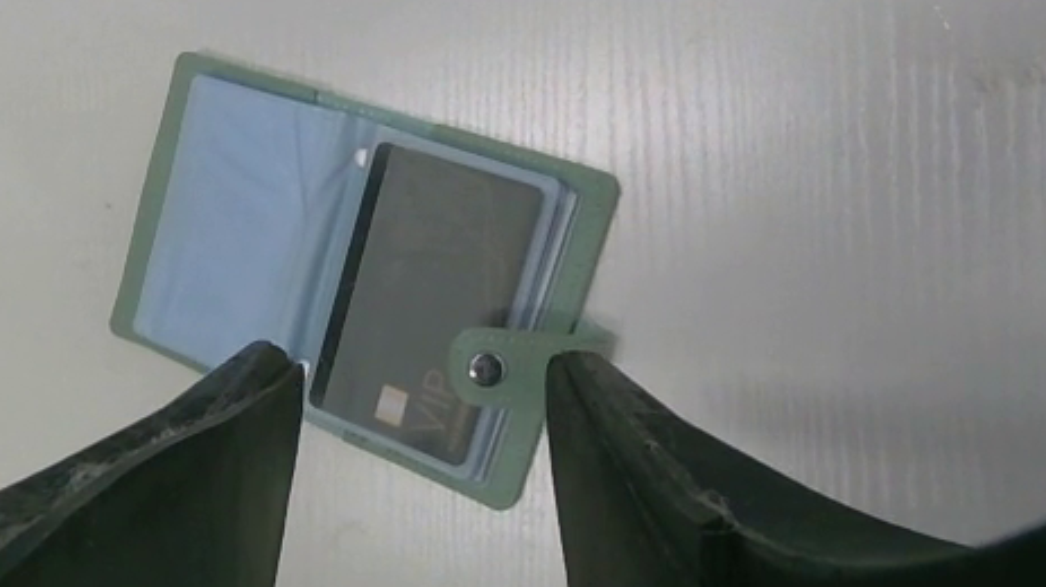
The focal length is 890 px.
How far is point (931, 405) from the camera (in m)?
0.218
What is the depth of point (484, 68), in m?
0.266
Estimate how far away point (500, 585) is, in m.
0.263
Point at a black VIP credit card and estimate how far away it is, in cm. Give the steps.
Pixel: (432, 272)
Endpoints: (384, 435), (463, 166)
Apparent size = sqrt((463 - 384)^2 + (435 - 166)^2) = 280 px
Actual size ≈ 8.5 cm
Depth = focal length * actual size / apparent size = 890 * 8.5 / 280 = 27.0 cm
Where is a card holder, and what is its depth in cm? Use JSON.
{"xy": [342, 231], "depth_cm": 27.7}
